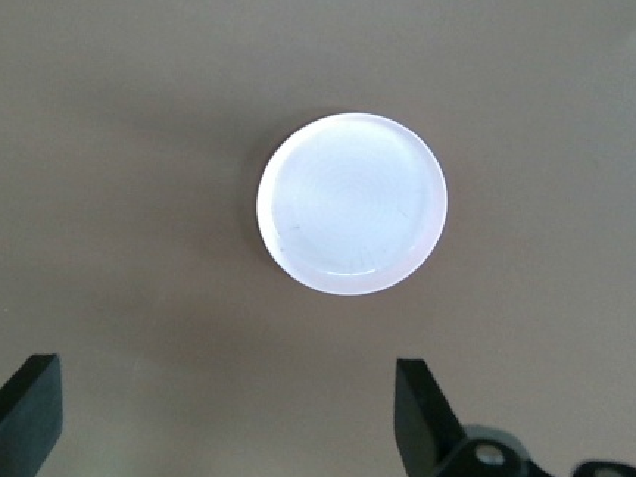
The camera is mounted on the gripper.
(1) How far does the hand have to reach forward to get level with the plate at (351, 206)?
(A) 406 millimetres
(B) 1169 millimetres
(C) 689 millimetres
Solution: A
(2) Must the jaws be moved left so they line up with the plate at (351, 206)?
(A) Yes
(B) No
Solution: B
